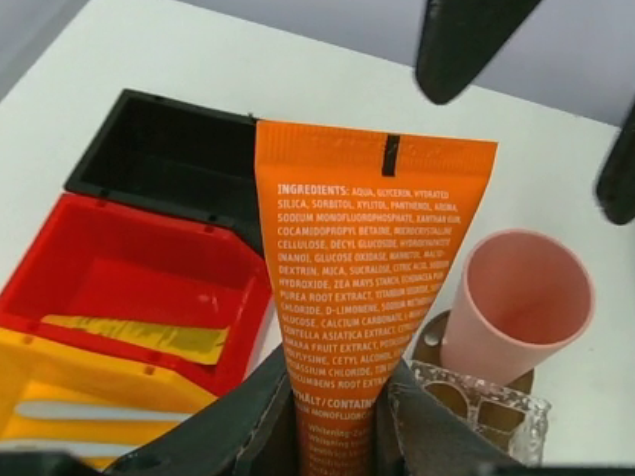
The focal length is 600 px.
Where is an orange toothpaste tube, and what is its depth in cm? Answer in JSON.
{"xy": [368, 211], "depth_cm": 9.9}
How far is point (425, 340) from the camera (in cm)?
50.0
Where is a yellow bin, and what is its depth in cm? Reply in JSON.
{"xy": [22, 391], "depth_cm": 46.2}
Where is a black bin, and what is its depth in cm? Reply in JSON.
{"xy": [168, 157], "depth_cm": 59.1}
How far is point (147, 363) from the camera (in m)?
0.413
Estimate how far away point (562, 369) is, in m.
0.531
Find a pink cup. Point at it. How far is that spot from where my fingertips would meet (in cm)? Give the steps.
Where the fingertips would meet: pixel (339, 349), depth ≈ 14.9 cm
Pink cup: pixel (524, 299), depth ≈ 45.5 cm
Ahead = object depth − fingertip depth = 45.5 − 14.9 = 30.6 cm
Right of the fingertips ≈ 12.9 cm
Down from the fingertips ≈ -0.2 cm
Distance = √(ahead² + right² + down²) = √(30.6² + 12.9² + (-0.2)²) = 33.2 cm
